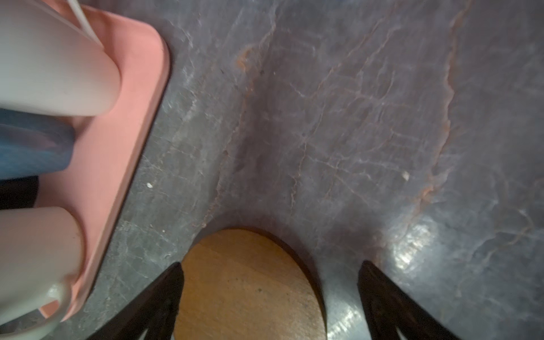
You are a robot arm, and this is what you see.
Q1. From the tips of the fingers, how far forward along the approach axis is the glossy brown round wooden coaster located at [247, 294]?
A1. roughly 0.6 inches

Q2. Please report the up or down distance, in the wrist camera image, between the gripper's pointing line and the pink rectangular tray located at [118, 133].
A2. 1.2 inches up

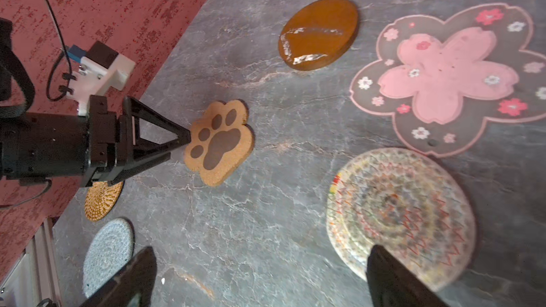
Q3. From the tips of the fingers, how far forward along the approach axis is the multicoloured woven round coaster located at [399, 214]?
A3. roughly 2.9 inches

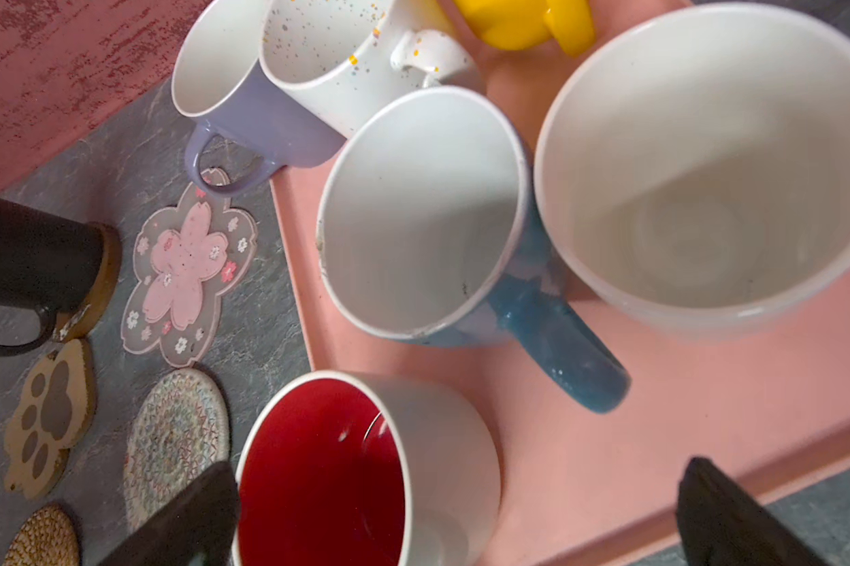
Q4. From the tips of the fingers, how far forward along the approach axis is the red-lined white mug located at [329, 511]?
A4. roughly 2.8 inches

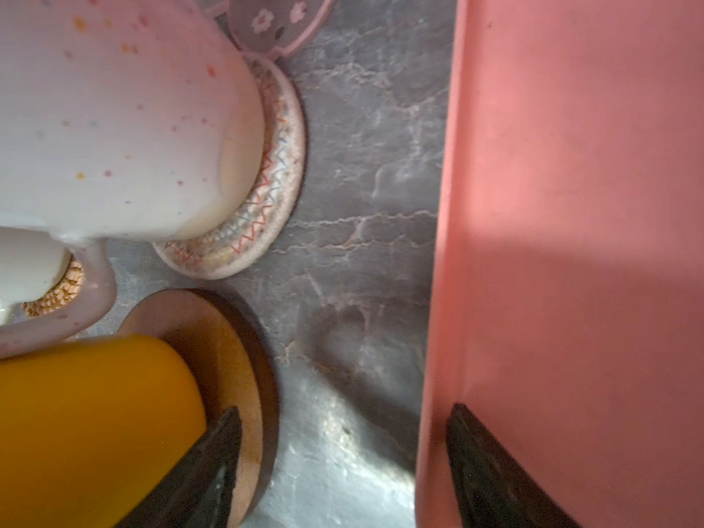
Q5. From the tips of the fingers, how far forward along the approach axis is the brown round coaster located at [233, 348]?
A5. roughly 1.4 inches

